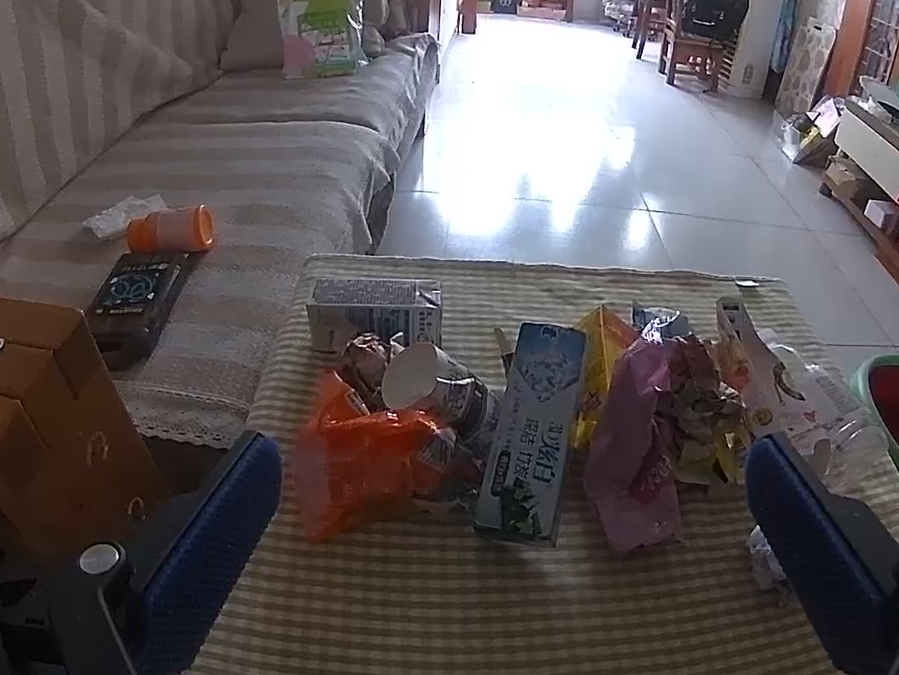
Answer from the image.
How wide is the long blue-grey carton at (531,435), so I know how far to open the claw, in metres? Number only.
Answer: 0.047
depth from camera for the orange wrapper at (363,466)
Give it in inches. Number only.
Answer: 13.2
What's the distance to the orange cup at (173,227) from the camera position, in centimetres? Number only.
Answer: 62.6
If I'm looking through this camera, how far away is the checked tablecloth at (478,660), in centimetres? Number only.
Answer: 27.9
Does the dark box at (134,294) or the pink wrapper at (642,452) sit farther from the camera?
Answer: dark box
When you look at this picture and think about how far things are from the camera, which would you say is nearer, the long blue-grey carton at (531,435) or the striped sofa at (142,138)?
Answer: long blue-grey carton
